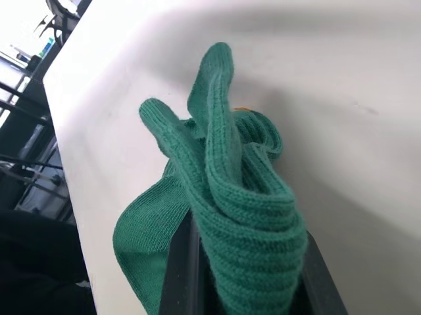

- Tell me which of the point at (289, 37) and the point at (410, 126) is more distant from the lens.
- The point at (289, 37).
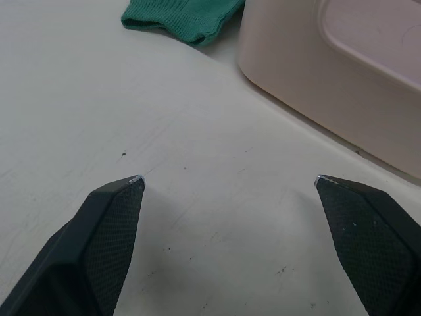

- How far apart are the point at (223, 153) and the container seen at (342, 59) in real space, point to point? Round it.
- 3 inches.
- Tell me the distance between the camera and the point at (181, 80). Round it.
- 6 inches.
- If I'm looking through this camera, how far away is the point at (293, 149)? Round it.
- 6 inches.
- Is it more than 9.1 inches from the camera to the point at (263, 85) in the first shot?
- No.
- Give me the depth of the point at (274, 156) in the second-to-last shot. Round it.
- 4 inches.
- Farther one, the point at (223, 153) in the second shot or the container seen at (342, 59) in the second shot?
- The point at (223, 153) in the second shot.
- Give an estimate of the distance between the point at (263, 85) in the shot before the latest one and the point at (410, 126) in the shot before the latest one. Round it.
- 3 inches.
